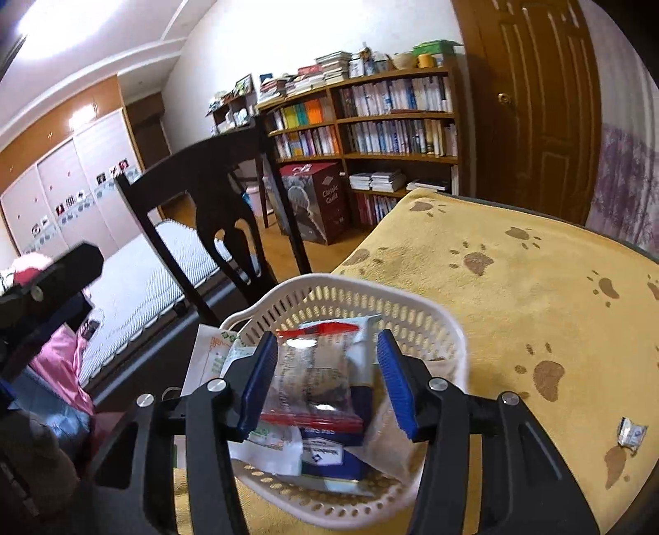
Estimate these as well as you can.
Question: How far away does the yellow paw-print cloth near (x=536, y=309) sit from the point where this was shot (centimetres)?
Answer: ~20.9cm

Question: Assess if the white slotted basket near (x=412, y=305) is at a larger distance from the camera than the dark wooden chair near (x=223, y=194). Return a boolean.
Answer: false

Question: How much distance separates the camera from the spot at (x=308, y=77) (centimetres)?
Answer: ~136.7cm

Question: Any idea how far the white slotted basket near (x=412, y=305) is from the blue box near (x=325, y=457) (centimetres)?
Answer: ~12.2cm

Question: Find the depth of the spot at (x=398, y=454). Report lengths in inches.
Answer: ~3.9in

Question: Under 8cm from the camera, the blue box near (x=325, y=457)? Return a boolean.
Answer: false

